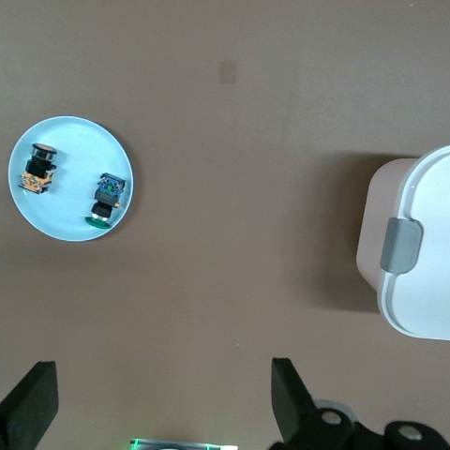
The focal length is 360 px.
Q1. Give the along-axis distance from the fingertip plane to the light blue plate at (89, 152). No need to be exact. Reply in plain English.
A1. Only counting the approach direction, the light blue plate at (89, 152) is forward of the fingertip plane by 39 centimeters.

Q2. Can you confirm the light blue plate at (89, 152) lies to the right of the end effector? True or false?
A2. False.

